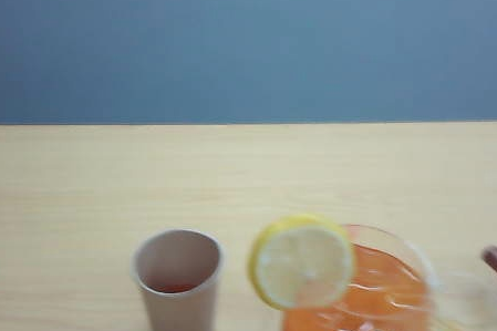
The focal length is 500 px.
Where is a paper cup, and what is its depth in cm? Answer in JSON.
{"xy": [177, 261], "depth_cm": 43.8}
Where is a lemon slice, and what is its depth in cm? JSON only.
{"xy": [300, 265], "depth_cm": 24.2}
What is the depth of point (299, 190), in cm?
64.7
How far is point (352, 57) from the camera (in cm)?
73.5
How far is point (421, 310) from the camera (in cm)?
25.2
